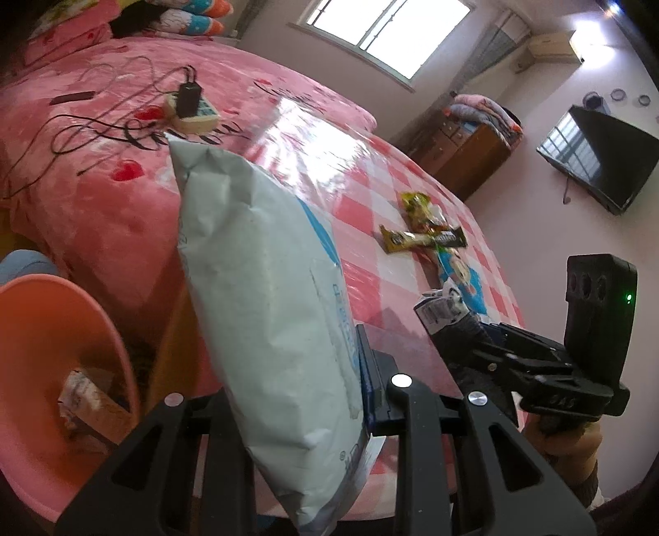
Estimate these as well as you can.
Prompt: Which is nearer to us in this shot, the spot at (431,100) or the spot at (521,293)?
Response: The spot at (521,293) sits closer.

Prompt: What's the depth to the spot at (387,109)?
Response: It's roughly 220.4 cm from the lens.

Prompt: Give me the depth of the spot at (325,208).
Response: The spot at (325,208) sits about 25.6 cm away.

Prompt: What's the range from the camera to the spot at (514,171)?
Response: Around 115.5 cm.

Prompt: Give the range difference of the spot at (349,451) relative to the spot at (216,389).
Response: Roughly -3.9 cm.

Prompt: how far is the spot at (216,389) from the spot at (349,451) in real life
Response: My estimate is 7.0 cm.

